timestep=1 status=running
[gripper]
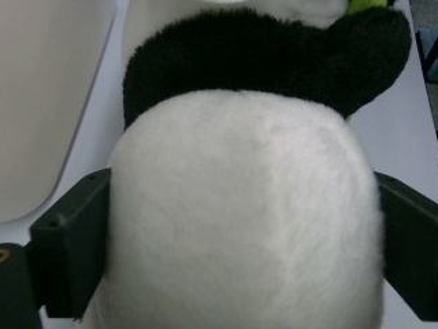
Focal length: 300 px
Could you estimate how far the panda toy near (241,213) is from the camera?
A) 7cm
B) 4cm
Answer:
A)
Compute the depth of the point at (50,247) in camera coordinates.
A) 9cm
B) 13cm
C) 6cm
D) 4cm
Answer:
C)
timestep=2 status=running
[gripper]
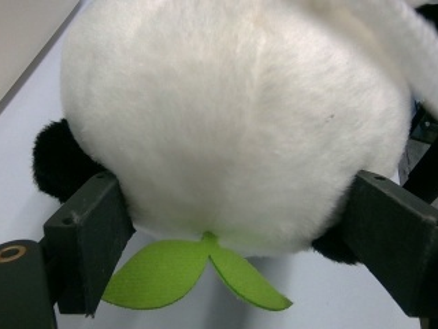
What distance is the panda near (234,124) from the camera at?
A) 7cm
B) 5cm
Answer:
A)
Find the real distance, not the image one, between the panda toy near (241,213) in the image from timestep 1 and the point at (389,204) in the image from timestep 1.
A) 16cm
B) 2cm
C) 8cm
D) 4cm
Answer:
D)
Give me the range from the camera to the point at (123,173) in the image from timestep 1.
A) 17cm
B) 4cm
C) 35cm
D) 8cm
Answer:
D)
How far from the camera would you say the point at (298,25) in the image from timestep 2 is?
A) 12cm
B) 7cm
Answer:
B)
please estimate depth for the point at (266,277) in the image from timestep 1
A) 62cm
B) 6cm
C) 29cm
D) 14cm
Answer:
B)
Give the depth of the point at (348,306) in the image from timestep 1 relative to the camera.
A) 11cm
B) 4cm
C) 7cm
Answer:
C)
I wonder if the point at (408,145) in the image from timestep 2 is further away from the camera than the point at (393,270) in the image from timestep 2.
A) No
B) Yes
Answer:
B)
